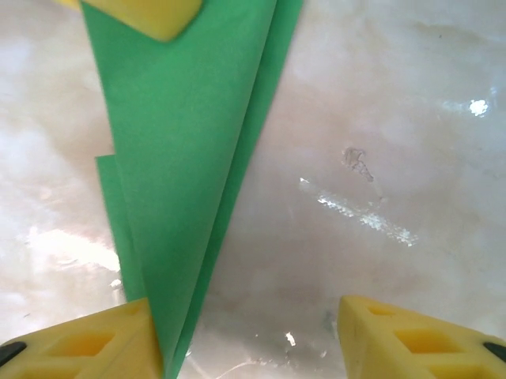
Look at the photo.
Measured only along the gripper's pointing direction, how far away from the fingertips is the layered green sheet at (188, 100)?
2.4 centimeters
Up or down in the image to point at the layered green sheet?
Up
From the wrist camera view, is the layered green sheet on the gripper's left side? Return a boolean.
True
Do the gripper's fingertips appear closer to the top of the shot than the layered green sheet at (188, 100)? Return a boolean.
False
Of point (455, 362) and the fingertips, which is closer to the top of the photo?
The fingertips
